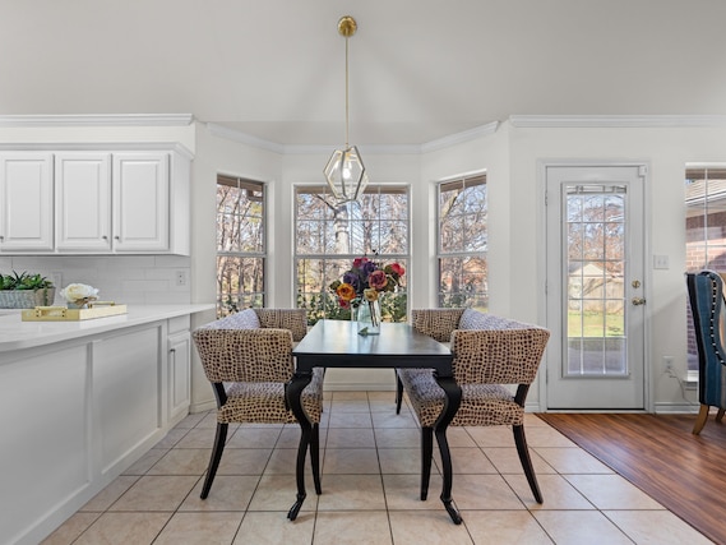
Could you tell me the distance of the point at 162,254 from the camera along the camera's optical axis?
10.1ft

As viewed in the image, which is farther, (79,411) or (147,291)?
(147,291)

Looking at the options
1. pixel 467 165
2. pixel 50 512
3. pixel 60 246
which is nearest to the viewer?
pixel 50 512

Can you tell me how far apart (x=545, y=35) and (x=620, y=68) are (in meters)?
0.67

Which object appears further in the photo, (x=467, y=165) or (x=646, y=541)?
(x=467, y=165)

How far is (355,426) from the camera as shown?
9.50ft

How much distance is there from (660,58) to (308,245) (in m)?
3.14

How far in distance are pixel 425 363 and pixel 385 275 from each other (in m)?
0.67

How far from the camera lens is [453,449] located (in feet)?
8.38

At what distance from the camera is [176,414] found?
2.88 m

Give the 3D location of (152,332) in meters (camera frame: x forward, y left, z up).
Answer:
(2.50, 1.33, -0.38)

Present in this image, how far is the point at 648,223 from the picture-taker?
331 cm

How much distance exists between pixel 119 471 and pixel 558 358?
3189 millimetres

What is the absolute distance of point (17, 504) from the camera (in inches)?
58.6

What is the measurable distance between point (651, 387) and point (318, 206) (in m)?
3.27

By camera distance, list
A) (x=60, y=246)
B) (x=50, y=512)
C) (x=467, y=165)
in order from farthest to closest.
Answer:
(x=467, y=165), (x=60, y=246), (x=50, y=512)

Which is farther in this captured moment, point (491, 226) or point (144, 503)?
point (491, 226)

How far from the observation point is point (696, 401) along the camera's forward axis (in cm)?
333

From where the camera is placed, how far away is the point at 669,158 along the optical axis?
3.35 m

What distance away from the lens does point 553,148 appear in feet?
11.0

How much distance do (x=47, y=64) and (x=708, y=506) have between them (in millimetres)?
4875

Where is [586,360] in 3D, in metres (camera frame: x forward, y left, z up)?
(3.34, -1.83, -0.72)

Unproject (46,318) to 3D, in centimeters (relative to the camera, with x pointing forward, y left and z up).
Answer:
(200, 162, -23)
